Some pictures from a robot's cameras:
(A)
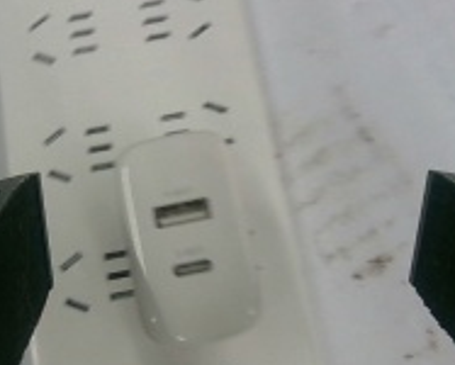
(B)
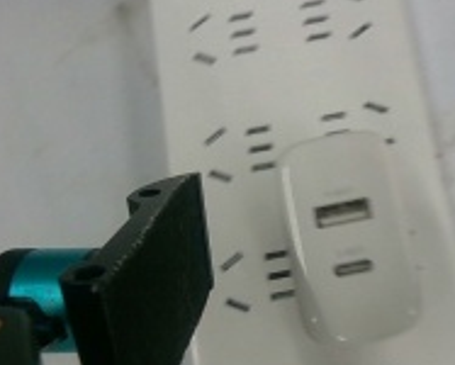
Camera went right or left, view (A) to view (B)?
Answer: left
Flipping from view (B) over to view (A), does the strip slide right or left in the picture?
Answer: left
